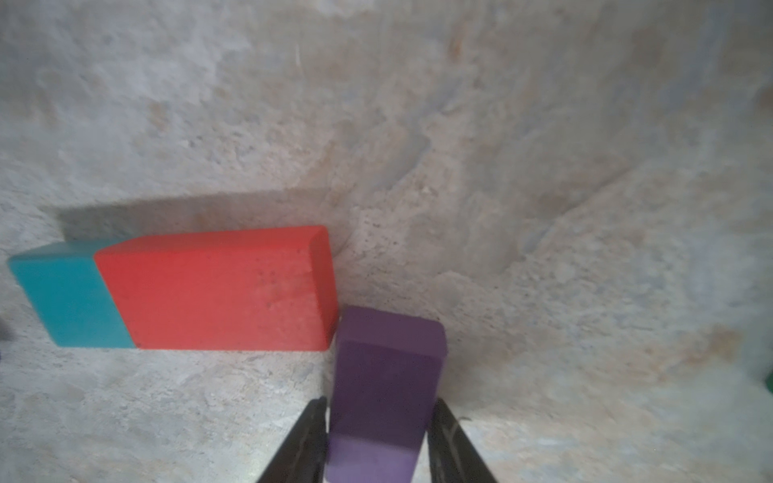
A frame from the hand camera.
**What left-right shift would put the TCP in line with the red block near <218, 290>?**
Probably 4.2 centimetres left.

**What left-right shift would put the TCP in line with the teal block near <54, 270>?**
Probably 9.1 centimetres left.

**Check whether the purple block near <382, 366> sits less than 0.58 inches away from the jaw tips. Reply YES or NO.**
NO.

